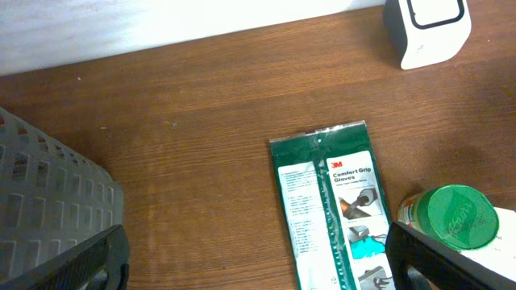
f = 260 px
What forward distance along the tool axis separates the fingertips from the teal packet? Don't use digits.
Two hundred two millimetres
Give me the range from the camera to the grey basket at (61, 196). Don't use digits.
Two hundred fifty-seven millimetres
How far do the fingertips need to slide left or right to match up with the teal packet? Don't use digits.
One hundred two millimetres to the right
